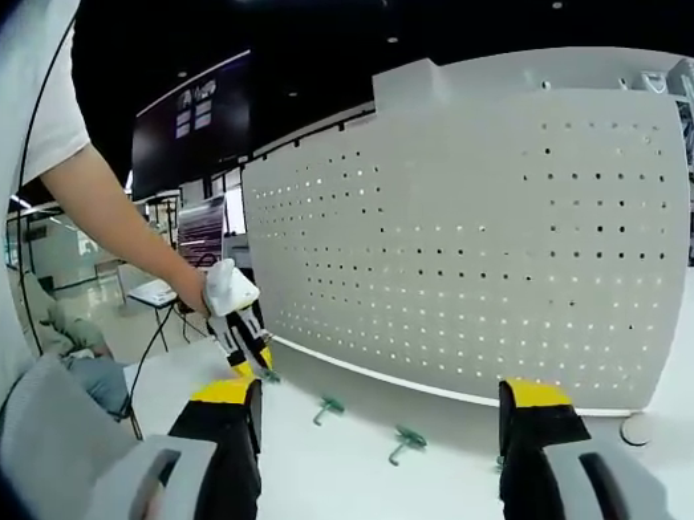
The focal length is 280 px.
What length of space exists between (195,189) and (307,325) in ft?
14.393

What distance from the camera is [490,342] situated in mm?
288

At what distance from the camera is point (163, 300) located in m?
0.621

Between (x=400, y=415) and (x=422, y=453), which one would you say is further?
(x=400, y=415)

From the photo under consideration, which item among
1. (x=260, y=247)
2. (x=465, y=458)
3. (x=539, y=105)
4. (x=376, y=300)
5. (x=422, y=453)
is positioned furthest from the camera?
(x=260, y=247)

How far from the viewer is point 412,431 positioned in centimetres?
27.1

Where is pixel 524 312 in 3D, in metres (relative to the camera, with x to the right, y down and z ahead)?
(0.189, 0.058, 0.255)

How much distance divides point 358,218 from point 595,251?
0.292m

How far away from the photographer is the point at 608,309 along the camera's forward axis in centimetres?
19.0

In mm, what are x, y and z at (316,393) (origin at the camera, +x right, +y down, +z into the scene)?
(-50, 203, 395)

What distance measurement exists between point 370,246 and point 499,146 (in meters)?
0.205

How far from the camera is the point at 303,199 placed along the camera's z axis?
44.1 centimetres

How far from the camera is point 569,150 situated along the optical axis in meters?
0.191

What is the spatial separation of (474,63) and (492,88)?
0.364 metres

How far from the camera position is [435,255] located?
31.4 centimetres

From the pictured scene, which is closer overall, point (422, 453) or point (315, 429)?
point (422, 453)

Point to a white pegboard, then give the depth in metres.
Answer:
(492, 258), 0.270 metres

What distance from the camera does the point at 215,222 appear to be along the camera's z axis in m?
0.813
